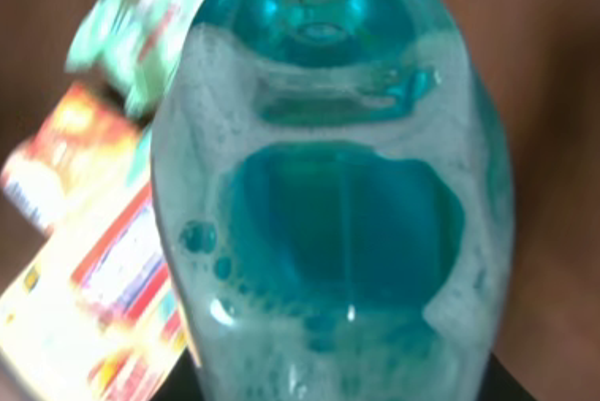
Where does the green pack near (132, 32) lie vertically with respect to the gripper's line of approach, according to the wrist camera?
Answer:
0.4 centimeters up.
Measure the sideways offset of the green pack from the jaws.
Answer:
10.9 centimeters to the left.
